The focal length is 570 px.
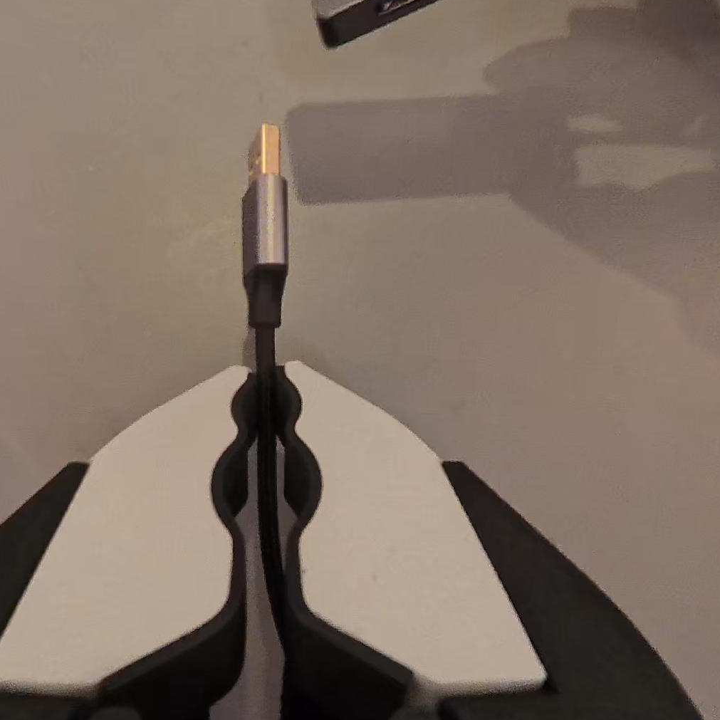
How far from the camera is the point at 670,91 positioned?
23.5cm

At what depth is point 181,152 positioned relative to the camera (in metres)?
0.194

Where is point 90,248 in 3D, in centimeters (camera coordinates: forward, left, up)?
(18.1, 9.0, 3.6)

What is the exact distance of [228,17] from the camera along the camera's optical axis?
20.7 cm

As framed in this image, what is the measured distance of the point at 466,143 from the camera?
21.5 centimetres

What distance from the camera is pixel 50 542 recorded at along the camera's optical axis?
7.2cm

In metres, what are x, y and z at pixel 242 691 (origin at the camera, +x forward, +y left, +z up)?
(0.162, 0.036, -0.101)

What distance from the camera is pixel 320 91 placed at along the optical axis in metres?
0.208

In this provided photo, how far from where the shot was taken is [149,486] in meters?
0.085

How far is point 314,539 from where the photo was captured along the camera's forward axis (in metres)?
0.079

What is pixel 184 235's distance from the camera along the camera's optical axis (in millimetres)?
188

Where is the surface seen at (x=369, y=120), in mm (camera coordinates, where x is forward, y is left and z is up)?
(210, -1, 81)
